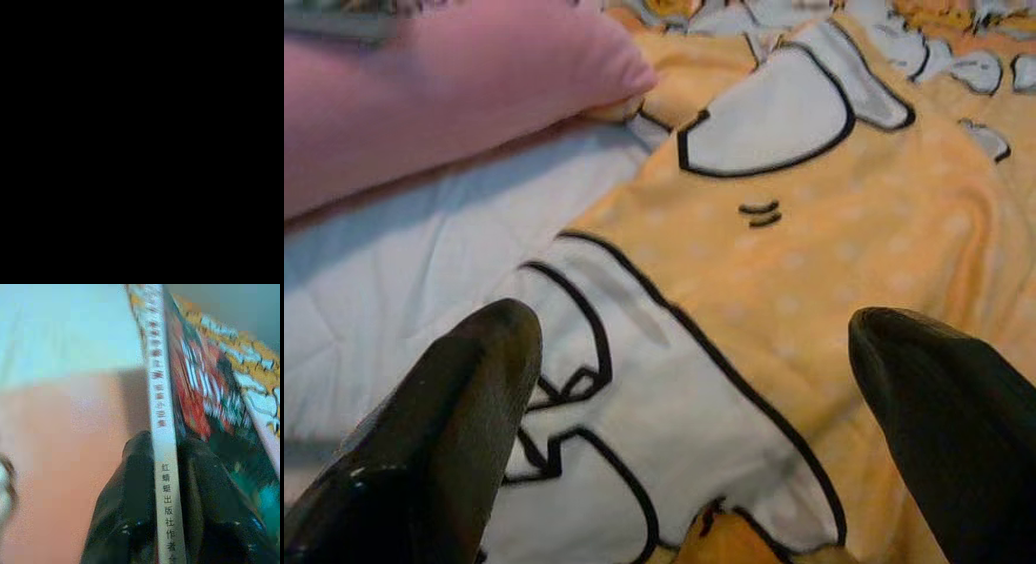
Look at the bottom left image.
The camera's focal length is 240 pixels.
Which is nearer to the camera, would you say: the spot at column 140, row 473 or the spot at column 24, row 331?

spot at column 140, row 473

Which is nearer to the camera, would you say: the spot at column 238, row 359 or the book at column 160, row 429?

book at column 160, row 429

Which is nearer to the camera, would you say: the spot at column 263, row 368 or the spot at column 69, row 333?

spot at column 69, row 333

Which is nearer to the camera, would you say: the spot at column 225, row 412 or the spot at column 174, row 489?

spot at column 174, row 489

